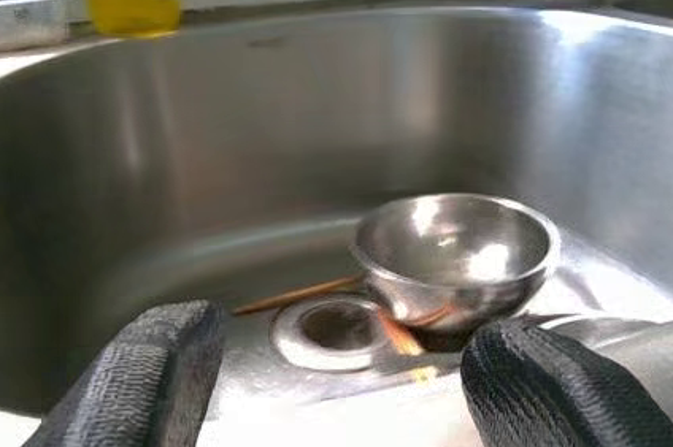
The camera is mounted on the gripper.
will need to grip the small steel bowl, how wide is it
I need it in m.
Close to 0.138 meters.
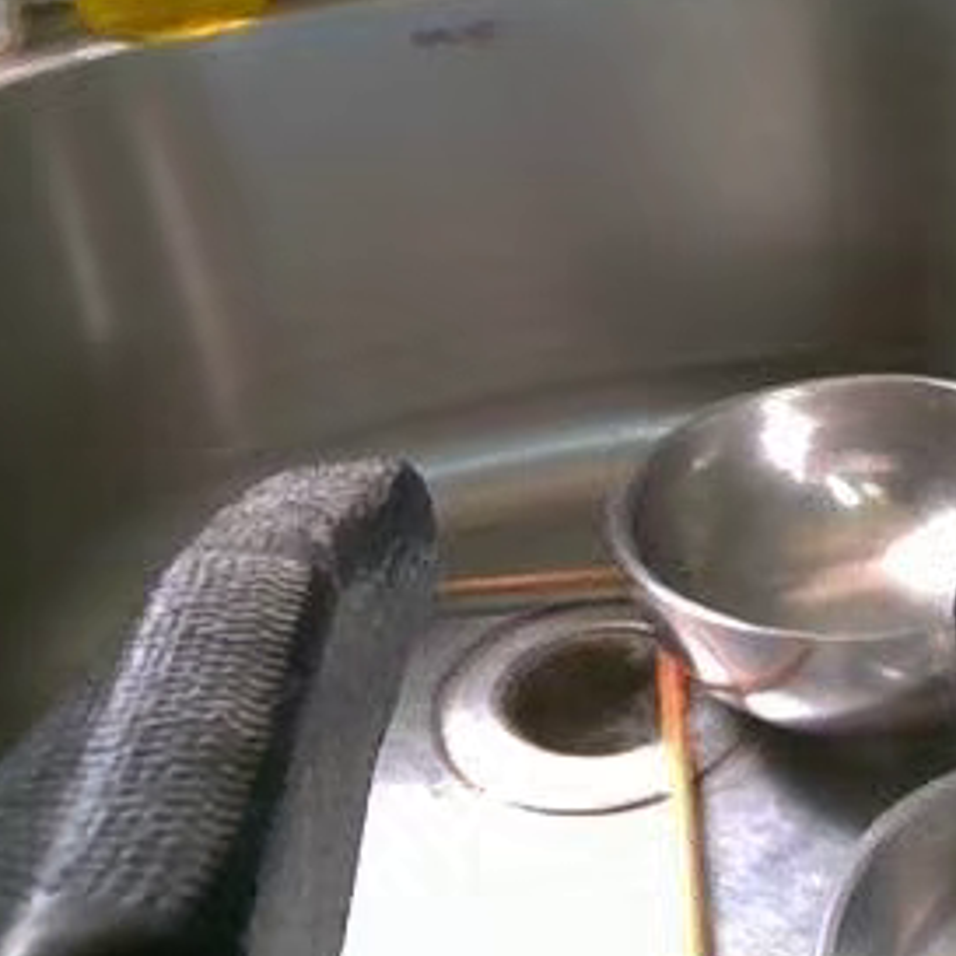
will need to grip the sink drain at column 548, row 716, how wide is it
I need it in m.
Close to 0.076 meters.
